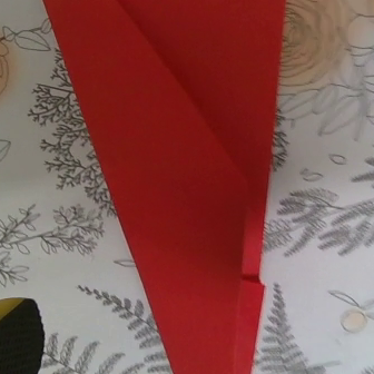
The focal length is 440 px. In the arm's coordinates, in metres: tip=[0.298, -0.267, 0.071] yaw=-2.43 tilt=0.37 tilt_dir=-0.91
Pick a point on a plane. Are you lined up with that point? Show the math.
Plane: at (184, 167)
Where the gripper would land: (214, 252)
Gap right in the image ≈ -0.008 m
Gap up in the image ≈ 0.027 m
Image right, in the arm's axes = (cos(yaw), sin(yaw)) = (cos(-2.43), sin(-2.43)) = (-0.757, -0.653)
Image up, in the arm's axes = (-sin(yaw), cos(yaw)) = (0.653, -0.757)
Move = gap right × image right + gap up × image up = -0.008 × (-0.757, -0.653) + 0.027 × (0.653, -0.757) = (0.024, -0.015) m
New position = tip + move = (0.298, -0.267) + (0.024, -0.015) = (0.322, -0.282) m
Distance to move = √(0.024² + (-0.015)²) = 0.028 m
Lined up (within 0.02 m)? 0.028 ≥ 0.02, so no
